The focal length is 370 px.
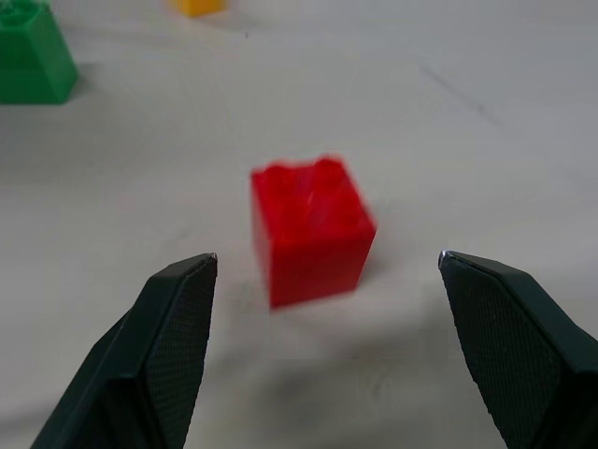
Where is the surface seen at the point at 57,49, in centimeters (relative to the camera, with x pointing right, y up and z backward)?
(-12.5, 9.2, -19.0)

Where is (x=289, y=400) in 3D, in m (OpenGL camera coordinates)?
(-0.002, -0.052, -0.108)

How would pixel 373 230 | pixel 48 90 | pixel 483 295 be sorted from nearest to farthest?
pixel 483 295 → pixel 373 230 → pixel 48 90

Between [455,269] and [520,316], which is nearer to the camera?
[520,316]

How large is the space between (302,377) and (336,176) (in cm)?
6.4

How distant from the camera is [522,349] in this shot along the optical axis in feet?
0.22

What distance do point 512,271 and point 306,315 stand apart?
68 millimetres

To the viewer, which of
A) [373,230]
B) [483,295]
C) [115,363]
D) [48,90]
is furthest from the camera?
[48,90]

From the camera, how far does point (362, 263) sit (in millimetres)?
122

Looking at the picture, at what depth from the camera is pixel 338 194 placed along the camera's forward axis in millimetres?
118

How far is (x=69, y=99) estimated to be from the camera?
0.20 metres

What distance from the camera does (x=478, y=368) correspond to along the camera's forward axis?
0.269 feet

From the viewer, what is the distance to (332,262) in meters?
0.12

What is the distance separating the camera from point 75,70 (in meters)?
0.21

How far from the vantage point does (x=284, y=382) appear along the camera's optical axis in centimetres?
11.1

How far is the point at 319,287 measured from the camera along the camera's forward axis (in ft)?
0.42

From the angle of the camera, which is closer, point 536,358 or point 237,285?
point 536,358

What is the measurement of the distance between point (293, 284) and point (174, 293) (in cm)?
5.6

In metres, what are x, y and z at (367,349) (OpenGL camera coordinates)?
(0.023, -0.040, -0.119)

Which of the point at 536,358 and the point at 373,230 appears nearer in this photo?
the point at 536,358

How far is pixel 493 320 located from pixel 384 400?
0.156 ft

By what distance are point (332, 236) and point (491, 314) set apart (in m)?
0.05

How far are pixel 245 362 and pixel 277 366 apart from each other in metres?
0.01
